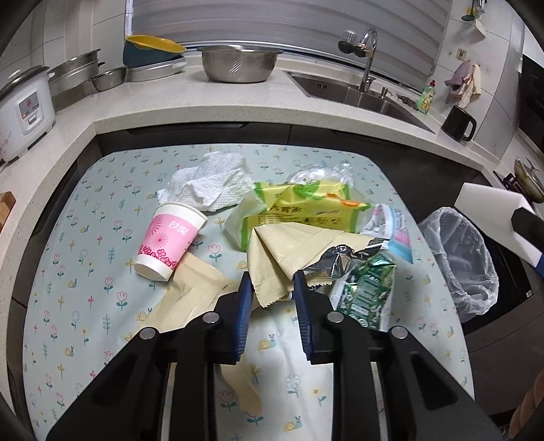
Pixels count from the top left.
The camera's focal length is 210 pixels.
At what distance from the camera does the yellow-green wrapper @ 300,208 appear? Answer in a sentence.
Along the camera's viewing axis, the yellow-green wrapper @ 300,208 is 24.2cm out.

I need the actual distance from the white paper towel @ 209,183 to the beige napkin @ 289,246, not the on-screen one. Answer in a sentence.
Taking depth into account, the white paper towel @ 209,183 and the beige napkin @ 289,246 are 18.3cm apart.

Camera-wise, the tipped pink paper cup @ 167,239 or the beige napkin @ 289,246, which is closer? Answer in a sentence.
Of the tipped pink paper cup @ 167,239 and the beige napkin @ 289,246, nearest the camera position is the beige napkin.

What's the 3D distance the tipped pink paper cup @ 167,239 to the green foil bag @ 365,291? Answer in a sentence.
The estimated distance from the green foil bag @ 365,291 to the tipped pink paper cup @ 167,239 is 22.8cm.

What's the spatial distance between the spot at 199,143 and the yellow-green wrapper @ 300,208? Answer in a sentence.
The vector from the spot at 199,143 to the yellow-green wrapper @ 300,208 has a length of 34.3cm.

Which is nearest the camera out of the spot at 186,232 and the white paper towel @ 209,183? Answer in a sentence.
Between the spot at 186,232 and the white paper towel @ 209,183, the one that comes first in depth is the spot at 186,232.

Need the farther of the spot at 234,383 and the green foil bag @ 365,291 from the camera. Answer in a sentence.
Of the spot at 234,383 and the green foil bag @ 365,291, the one with the larger depth is the green foil bag @ 365,291.

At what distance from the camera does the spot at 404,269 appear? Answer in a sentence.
Relative to the camera, the spot at 404,269 sits at a depth of 27.3cm.

